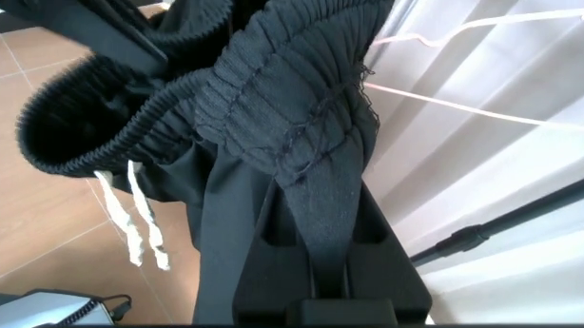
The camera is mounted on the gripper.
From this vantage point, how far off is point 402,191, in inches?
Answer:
42.7 in
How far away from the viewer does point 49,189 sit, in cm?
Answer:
104.7 cm
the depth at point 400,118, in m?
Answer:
0.925 m
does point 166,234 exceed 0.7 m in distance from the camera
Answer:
Yes
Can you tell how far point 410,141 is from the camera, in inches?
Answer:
37.1 in
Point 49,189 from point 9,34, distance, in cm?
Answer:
79.1 cm
